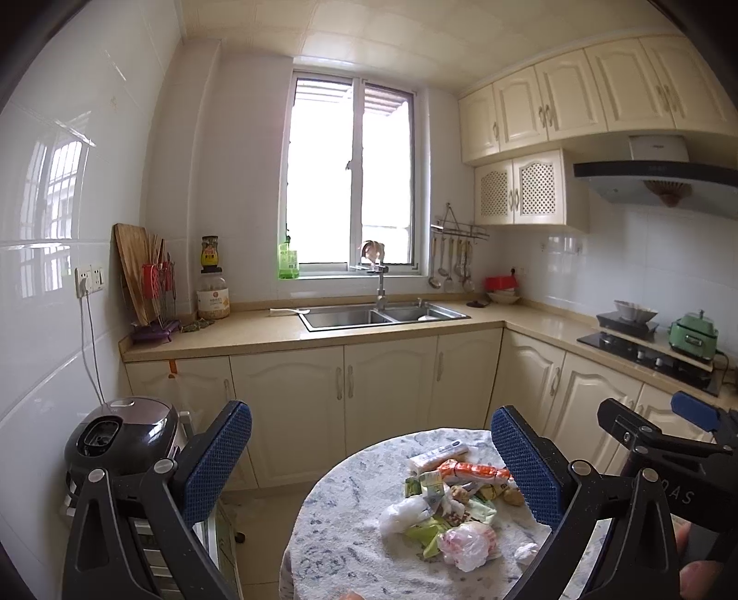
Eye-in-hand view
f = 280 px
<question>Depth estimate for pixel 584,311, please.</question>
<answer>1.530 m</answer>
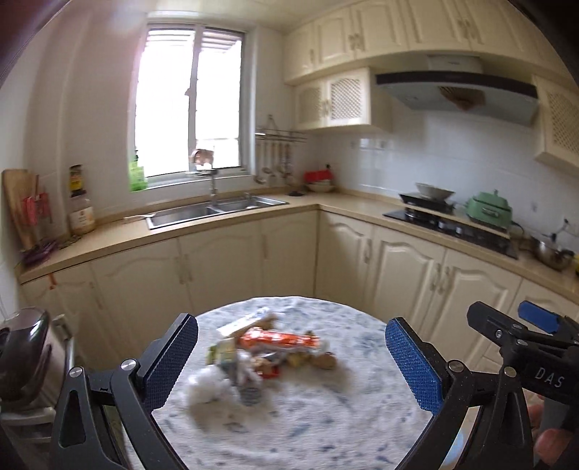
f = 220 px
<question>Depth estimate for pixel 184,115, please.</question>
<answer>1.348 m</answer>
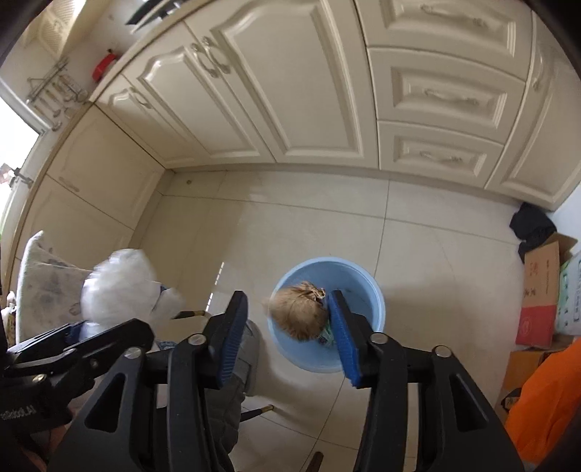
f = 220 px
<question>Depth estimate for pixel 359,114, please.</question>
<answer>0.542 m</answer>
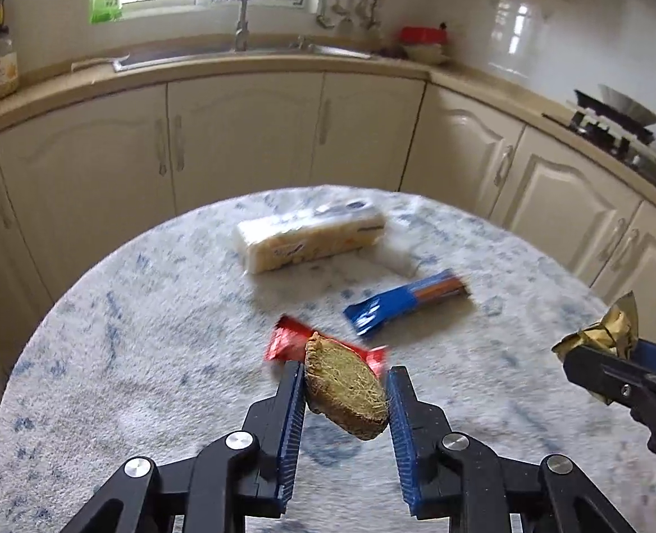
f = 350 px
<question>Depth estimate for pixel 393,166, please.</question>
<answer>1.393 m</answer>
